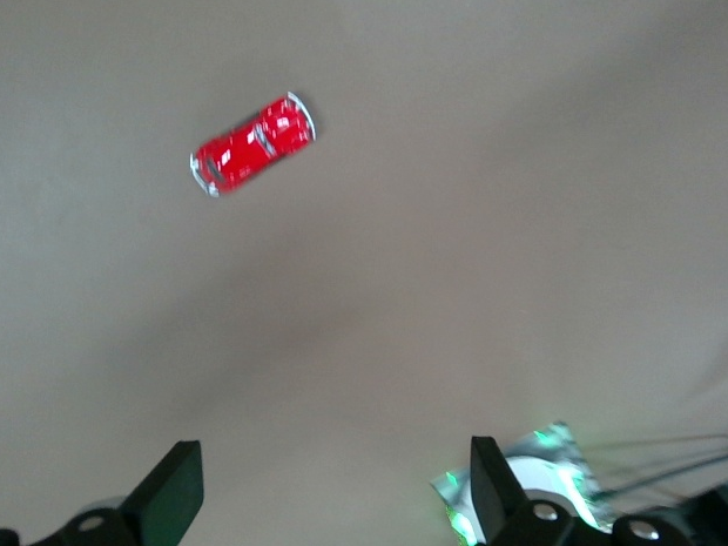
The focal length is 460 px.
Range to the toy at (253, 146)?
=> 16.0 inches
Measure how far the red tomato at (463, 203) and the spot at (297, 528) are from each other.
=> I don't see any red tomato in this image.
